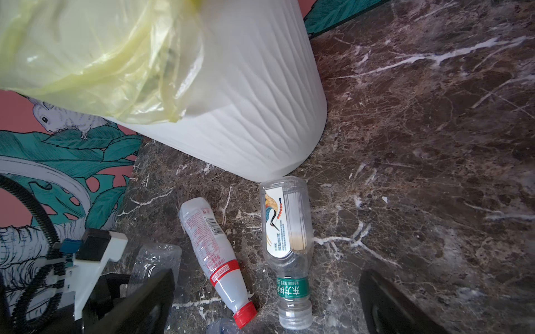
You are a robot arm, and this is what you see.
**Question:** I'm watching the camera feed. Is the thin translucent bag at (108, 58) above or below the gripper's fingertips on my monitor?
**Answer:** Above.

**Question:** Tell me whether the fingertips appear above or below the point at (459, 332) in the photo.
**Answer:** Above.

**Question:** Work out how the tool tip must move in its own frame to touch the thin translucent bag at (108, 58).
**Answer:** Left 9.2 cm, up 9.4 cm, forward 6.1 cm.

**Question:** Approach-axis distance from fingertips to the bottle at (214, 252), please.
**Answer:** 14.0 cm.

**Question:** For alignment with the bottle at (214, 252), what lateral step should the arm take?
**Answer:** Left 7.8 cm.

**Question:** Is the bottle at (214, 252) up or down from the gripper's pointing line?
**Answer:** Down.

